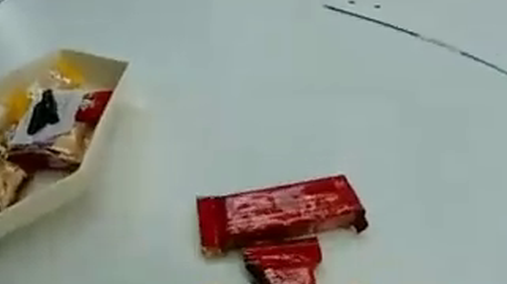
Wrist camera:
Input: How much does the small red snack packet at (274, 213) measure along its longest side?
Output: Approx. 8.3 centimetres.
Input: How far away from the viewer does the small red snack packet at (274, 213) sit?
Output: Approx. 16.7 centimetres.
